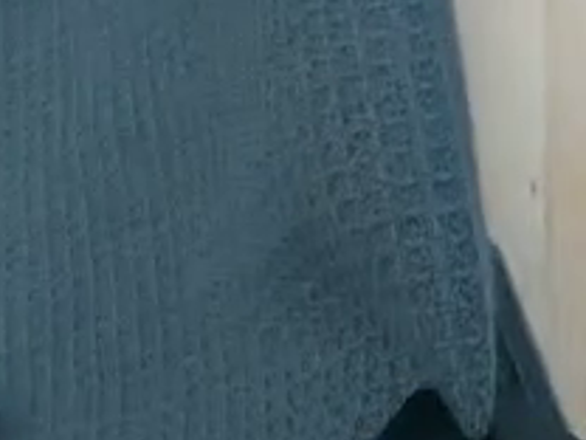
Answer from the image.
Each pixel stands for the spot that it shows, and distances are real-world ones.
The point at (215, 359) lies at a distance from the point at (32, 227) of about 1.9 in.
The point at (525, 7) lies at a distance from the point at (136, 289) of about 3.7 in.
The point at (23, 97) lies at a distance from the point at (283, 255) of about 2.8 in.
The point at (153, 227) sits 6.8 in from the camera.
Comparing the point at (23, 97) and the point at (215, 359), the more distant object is the point at (23, 97).
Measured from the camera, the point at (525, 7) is 7.1 in away.
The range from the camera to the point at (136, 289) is 6.7 in.
